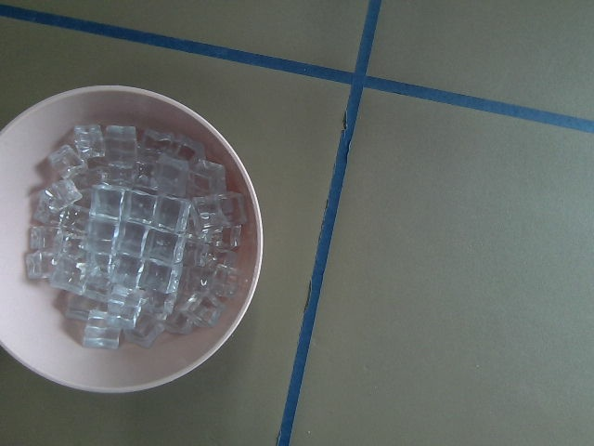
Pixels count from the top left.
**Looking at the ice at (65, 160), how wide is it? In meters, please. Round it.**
Close to 0.02 m.

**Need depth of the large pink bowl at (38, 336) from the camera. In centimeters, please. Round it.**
Maybe 31 cm.

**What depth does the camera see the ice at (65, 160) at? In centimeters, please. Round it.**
That's 33 cm.

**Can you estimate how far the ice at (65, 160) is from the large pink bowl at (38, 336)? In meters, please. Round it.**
Straight line: 0.13 m.

